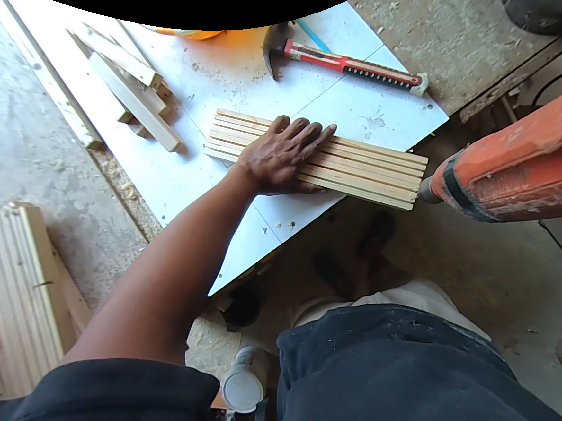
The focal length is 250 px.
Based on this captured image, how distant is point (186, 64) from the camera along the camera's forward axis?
453 millimetres

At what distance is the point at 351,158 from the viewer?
387 mm

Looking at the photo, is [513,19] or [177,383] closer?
[177,383]

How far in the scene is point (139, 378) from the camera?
0.128 metres

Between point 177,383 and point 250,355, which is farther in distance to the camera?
point 250,355

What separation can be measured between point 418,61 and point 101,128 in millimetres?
575

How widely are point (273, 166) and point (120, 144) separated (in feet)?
1.000

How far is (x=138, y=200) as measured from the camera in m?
0.467

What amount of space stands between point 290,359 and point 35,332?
42.8cm

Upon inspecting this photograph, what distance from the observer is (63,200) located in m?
0.471

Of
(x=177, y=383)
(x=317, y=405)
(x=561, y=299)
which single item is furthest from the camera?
(x=561, y=299)

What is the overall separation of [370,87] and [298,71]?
0.124 metres

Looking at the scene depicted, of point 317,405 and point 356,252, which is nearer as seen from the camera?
point 317,405

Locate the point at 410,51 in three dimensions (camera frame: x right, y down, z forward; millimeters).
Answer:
(213, -261, 409)

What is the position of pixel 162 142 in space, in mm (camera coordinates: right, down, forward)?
(-203, -116, 427)

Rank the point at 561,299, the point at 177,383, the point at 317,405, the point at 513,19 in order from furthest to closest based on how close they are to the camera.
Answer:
the point at 561,299 → the point at 513,19 → the point at 317,405 → the point at 177,383

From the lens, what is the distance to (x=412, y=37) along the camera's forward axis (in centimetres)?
41.0

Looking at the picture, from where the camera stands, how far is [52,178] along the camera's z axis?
1.561 ft

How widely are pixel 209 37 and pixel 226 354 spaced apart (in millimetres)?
1384

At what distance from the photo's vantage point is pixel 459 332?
0.413 m

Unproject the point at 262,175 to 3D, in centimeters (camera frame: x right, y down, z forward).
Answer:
(-2.7, -5.1, 36.4)

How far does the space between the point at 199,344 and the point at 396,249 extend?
1.117 m

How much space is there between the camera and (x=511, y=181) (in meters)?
0.170
